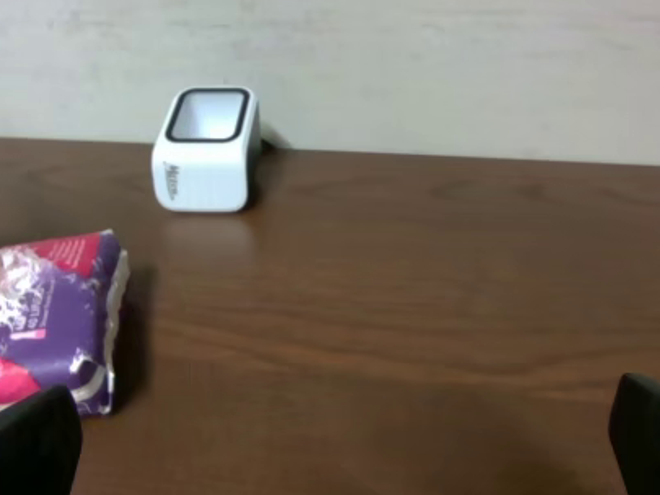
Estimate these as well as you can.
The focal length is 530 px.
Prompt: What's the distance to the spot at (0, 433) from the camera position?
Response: 7.4 centimetres.

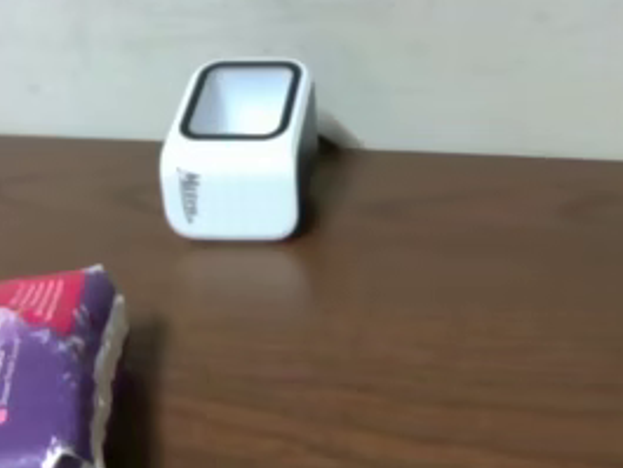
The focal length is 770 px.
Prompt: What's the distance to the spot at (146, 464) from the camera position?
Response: 33.9 centimetres.

